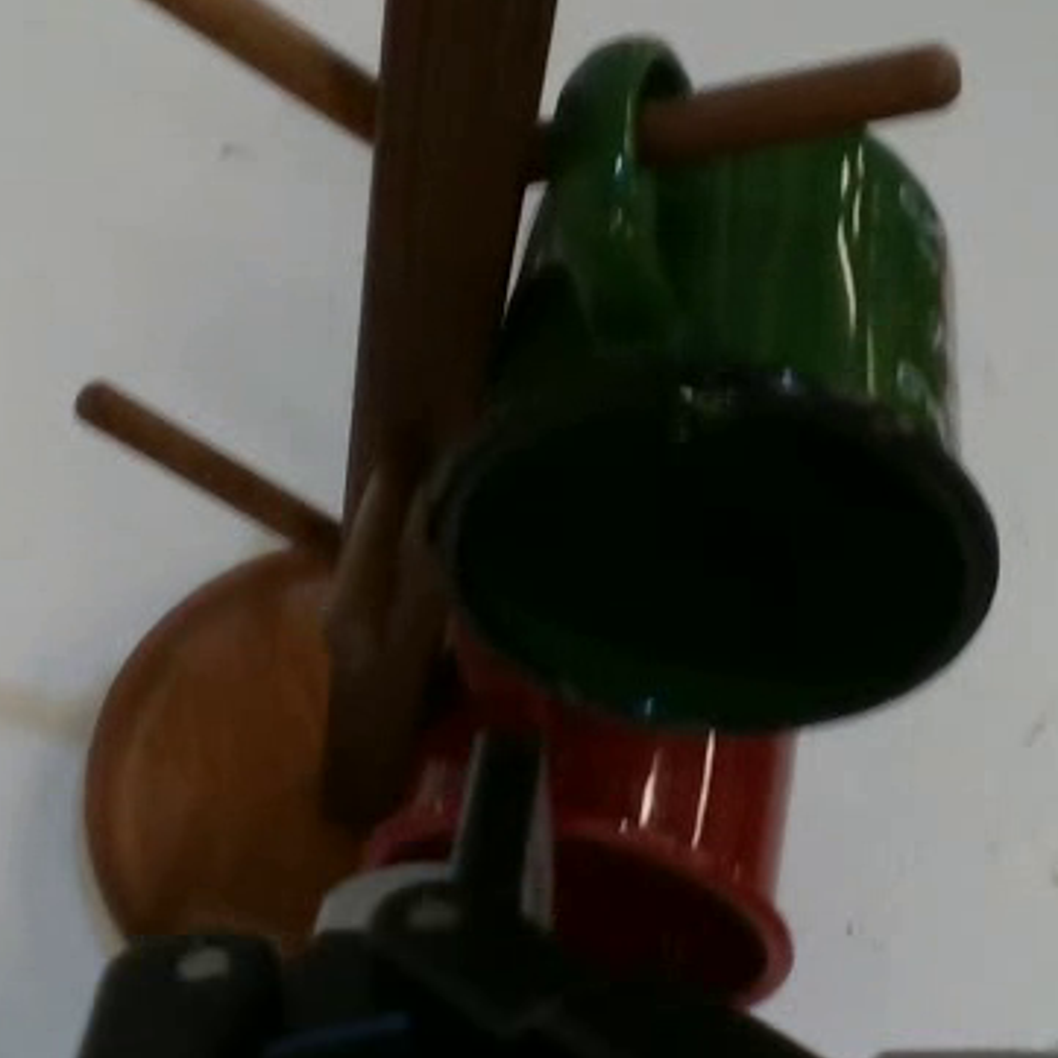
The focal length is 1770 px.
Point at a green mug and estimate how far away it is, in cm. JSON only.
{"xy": [710, 517], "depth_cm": 31.5}
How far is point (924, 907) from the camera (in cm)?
50.2
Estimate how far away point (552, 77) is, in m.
0.660
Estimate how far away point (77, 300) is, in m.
0.576
